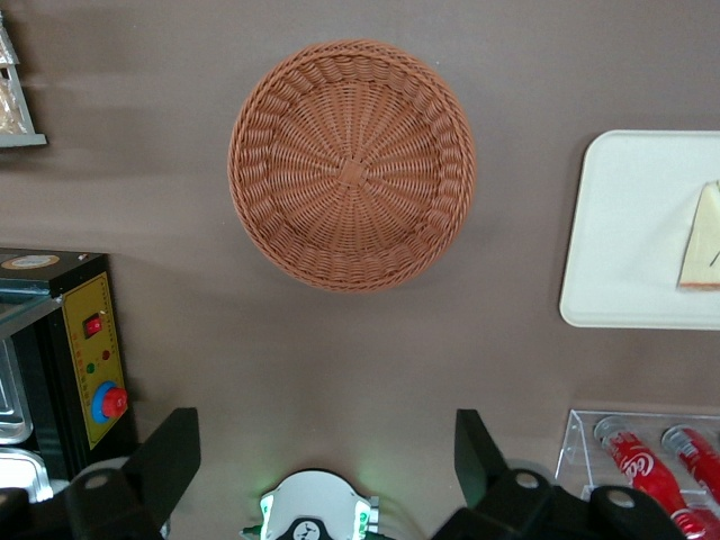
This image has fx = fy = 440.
Roughly how far is the point at x=306, y=156 from the point at x=489, y=477 in the actual scene, in cm? 49.3
Roughly how far is the point at x=101, y=135 from the point at x=570, y=111 in the actual scene, in cm? 59.9
Roughly how far is the point at x=177, y=367 from the point at x=401, y=195 in the actual scene, in cm? 43.4
distance camera the point at x=306, y=156
Use cm. 55.0
Tell me how far into the scene the point at x=177, y=367 sits, measured from the camera. Use cm. 67.6
